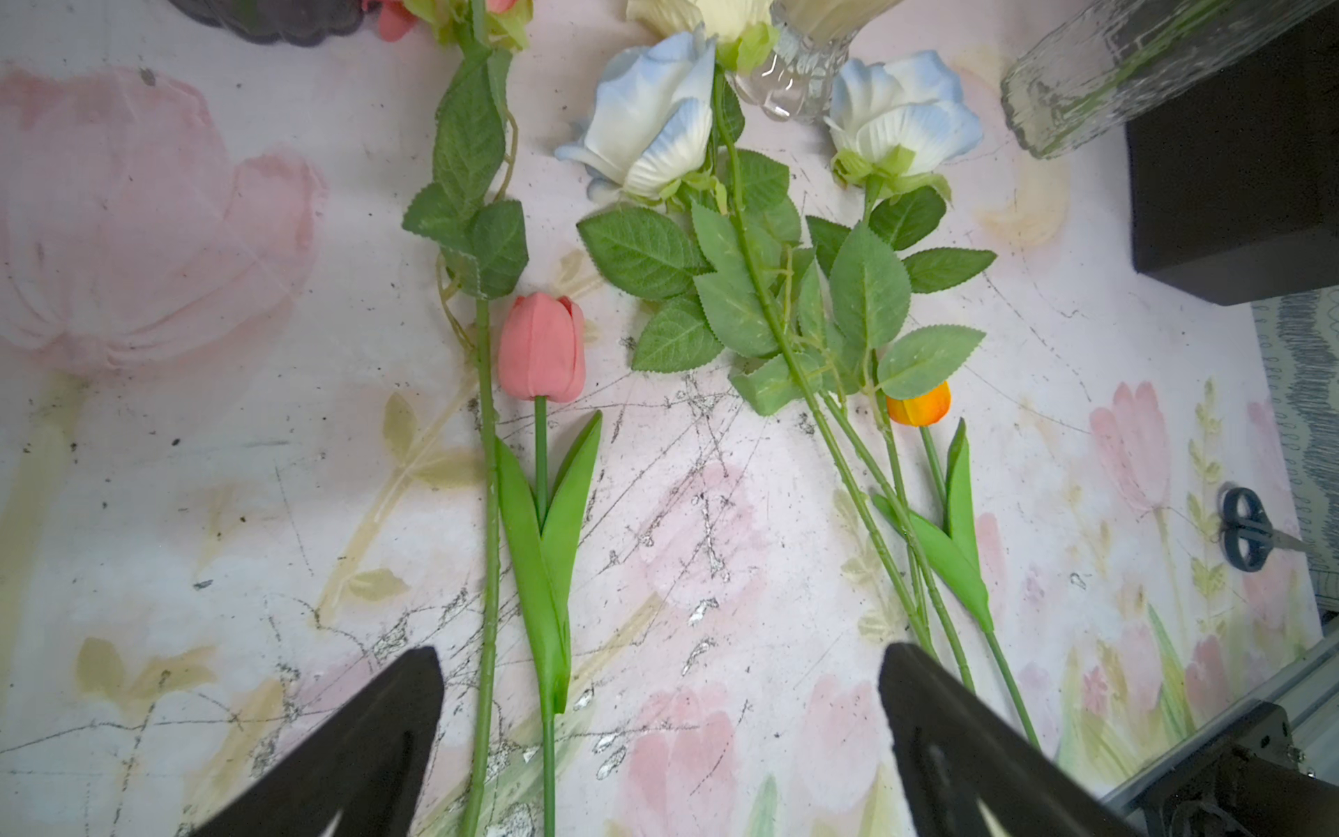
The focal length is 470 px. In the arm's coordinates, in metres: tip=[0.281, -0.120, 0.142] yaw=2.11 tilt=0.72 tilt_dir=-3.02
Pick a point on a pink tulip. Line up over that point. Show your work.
Pink tulip: pixel (541, 356)
Going straight down, the gripper lands at: (569, 581)
Gap right in the image: about -0.019 m
Gap up in the image: about 0.086 m
Image right, in the arm's axes = (cos(yaw), sin(yaw)) = (cos(2.11), sin(2.11)) = (-0.513, 0.858)
Image up, in the arm's axes = (-sin(yaw), cos(yaw)) = (-0.858, -0.513)
Move = gap right * image right + gap up * image up = -0.019 * (-0.513, 0.858) + 0.086 * (-0.858, -0.513) = (-0.064, -0.060) m
New position = tip + move = (0.281, -0.120) + (-0.064, -0.060) = (0.217, -0.180) m
Length of the move = sqrt((-0.064)^2 + (-0.060)^2) = 0.088 m
Lined up before moving (within 0.02 m)? 0.088 >= 0.02, so no
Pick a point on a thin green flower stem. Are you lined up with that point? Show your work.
Thin green flower stem: pixel (736, 167)
Going straight down, the gripper lands at: (569, 581)
Gap right in the image: about 0.074 m
Gap up in the image: about 0.188 m
Image right, in the arm's axes = (cos(yaw), sin(yaw)) = (cos(2.11), sin(2.11)) = (-0.513, 0.858)
Image up, in the arm's axes = (-sin(yaw), cos(yaw)) = (-0.858, -0.513)
Move = gap right * image right + gap up * image up = 0.074 * (-0.513, 0.858) + 0.188 * (-0.858, -0.513) = (-0.199, -0.033) m
New position = tip + move = (0.281, -0.120) + (-0.199, -0.033) = (0.082, -0.153) m
Length of the move = sqrt((-0.199)^2 + (-0.033)^2) = 0.202 m
Lined up (within 0.02 m)? 0.202 >= 0.02, so no
